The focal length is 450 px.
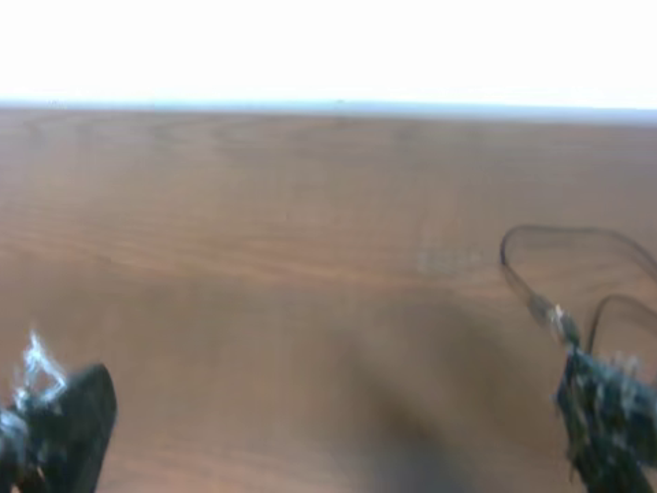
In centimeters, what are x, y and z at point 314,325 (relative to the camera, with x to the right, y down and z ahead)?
(-1.2, 6.6, 37.3)

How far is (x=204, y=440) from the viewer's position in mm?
308

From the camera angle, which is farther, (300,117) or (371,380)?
(300,117)

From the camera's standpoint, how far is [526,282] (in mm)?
397

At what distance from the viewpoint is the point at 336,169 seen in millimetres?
524

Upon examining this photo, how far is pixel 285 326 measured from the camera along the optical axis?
0.372 metres

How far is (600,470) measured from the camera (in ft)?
0.269

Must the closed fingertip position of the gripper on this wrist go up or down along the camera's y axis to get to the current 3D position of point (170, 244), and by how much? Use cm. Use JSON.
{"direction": "up", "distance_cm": 3.7}

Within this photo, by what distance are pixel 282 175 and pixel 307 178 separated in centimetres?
3.0

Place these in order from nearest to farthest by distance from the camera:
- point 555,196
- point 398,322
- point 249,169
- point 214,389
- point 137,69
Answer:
point 214,389 < point 398,322 < point 555,196 < point 249,169 < point 137,69

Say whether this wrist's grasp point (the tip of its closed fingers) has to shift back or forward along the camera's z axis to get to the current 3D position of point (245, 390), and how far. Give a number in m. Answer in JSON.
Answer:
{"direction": "forward", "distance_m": 0.238}

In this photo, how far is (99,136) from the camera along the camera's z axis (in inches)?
23.31

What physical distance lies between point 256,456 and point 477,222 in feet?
0.990

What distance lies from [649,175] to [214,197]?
19.28 inches

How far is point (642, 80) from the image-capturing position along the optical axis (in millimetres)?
577

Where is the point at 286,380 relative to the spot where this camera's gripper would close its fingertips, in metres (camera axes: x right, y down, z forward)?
(-0.031, 0.067, 0.243)

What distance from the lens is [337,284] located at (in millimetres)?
403

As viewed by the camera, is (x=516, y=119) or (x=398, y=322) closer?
(x=398, y=322)

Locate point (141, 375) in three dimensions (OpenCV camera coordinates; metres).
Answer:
(-0.146, 0.101, 0.344)

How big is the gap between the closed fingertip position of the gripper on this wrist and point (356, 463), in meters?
0.229

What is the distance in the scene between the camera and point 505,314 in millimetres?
375

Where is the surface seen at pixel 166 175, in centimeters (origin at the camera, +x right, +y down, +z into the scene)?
(-19.3, -8.4, 52.5)

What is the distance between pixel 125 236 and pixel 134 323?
0.385 feet

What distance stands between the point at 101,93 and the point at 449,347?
63.6 centimetres

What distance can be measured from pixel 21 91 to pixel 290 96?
1.429 ft

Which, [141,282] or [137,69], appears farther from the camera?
[137,69]

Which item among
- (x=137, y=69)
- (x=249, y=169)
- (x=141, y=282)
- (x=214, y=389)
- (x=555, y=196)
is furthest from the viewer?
(x=137, y=69)
